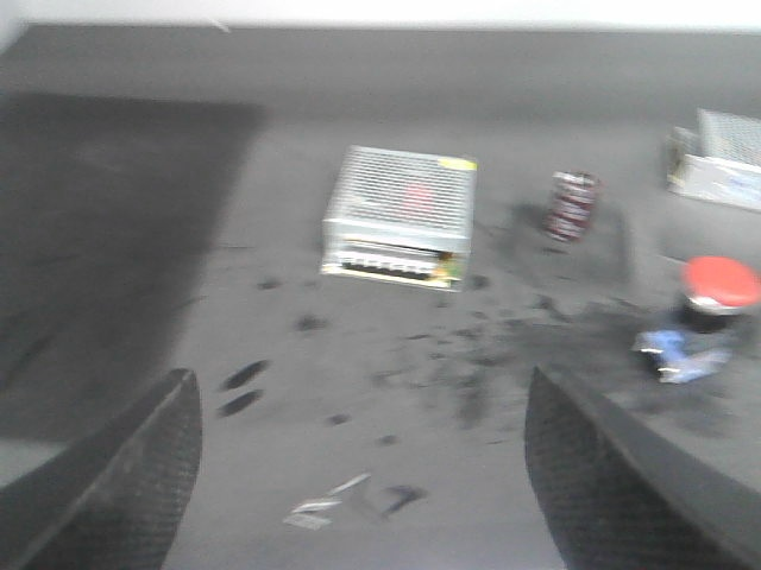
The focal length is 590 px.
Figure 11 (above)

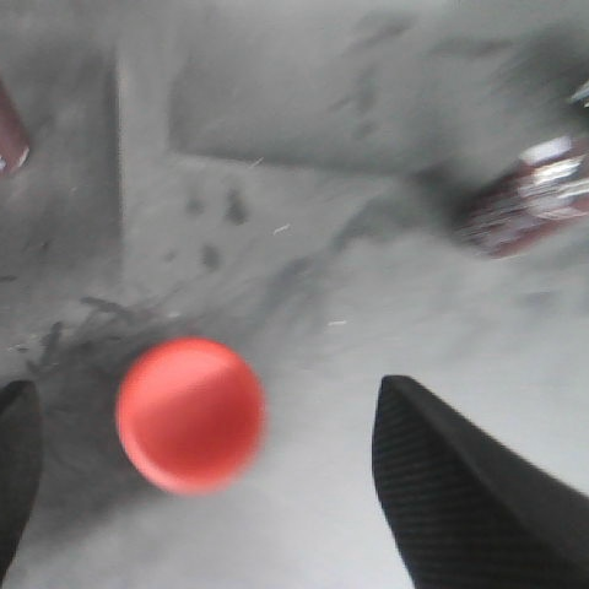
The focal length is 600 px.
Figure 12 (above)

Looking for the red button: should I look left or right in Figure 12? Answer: Left
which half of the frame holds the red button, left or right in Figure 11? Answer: Right
